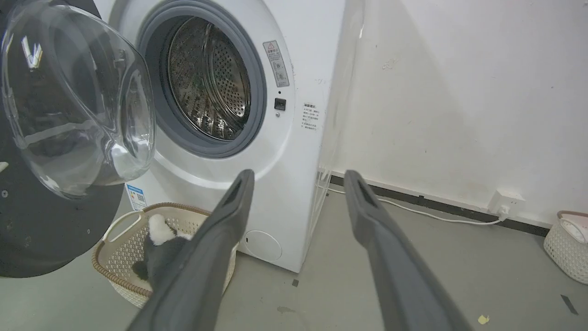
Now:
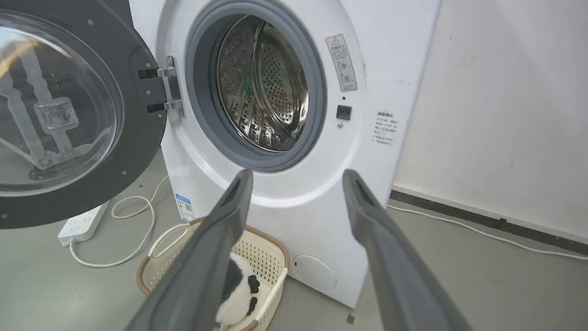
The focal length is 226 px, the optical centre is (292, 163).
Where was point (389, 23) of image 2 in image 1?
[308, 35]
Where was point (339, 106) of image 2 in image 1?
[276, 99]
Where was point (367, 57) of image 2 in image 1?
[294, 60]
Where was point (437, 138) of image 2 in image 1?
[368, 130]
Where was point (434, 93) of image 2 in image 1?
[365, 91]
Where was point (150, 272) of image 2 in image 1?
[106, 255]
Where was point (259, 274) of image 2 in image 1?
hidden
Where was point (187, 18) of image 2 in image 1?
[138, 14]
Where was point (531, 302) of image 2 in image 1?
[439, 259]
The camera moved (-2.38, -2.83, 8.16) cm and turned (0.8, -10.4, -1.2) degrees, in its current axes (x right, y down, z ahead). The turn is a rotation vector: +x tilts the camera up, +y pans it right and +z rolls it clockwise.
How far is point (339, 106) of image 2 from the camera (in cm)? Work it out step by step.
Match in image 1: (276, 99)
Lens distortion: small
Corrected for the turn = (276, 99) rotated by (-0.8, 10.4, 1.2) degrees = (318, 102)
Parallax in x = 318 − 339 = -21 px
Pixels from centre = 318 − 292 = 26 px
Depth = (focal length × move right − pixels from centre × move ahead) ÷ parallax = (226 × (-2.38) − 26 × 8.16) ÷ (-21) = (-537.88 − 212.16) ÷ (-21) = -750.04 ÷ (-21) = 35.7 cm
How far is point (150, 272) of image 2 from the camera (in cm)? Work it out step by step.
Match in image 1: (106, 255)
Lens distortion: too large to triangulate
Estimated depth ≈ 49.2 cm
